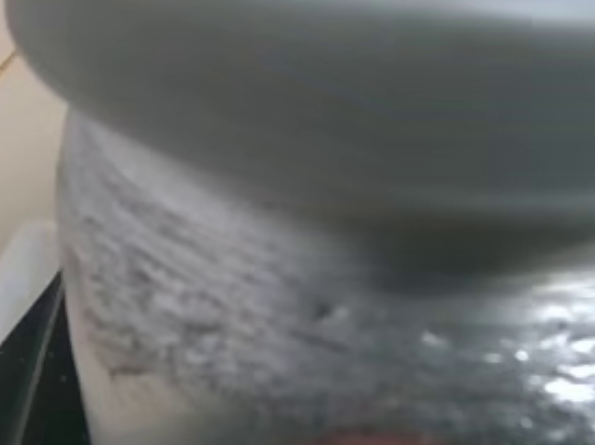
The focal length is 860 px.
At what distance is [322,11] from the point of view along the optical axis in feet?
0.157

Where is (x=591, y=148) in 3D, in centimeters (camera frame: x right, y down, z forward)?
(1.8, -0.4, 5.2)

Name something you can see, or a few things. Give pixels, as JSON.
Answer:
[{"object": "jar", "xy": [428, 407]}]

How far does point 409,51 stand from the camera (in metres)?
0.048

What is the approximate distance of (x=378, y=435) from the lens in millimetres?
59

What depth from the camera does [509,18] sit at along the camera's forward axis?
0.157 feet

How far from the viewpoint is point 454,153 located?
0.169ft

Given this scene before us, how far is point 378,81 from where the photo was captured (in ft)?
0.162

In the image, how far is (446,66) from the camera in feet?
0.160

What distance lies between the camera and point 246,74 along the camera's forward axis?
5.1 cm
